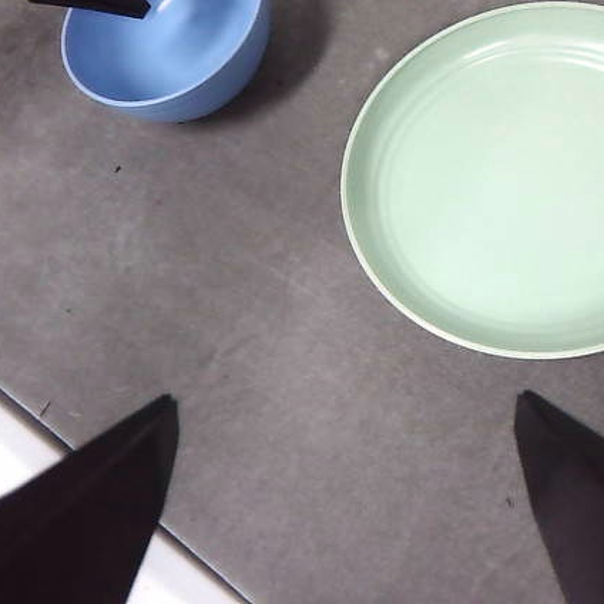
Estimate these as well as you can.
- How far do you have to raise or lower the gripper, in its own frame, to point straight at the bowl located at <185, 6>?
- up: 74 mm
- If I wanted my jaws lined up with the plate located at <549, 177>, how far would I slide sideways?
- right: 110 mm
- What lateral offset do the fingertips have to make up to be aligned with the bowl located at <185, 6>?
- left: 108 mm
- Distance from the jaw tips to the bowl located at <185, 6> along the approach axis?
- 365 mm
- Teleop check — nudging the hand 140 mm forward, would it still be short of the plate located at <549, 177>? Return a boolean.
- true
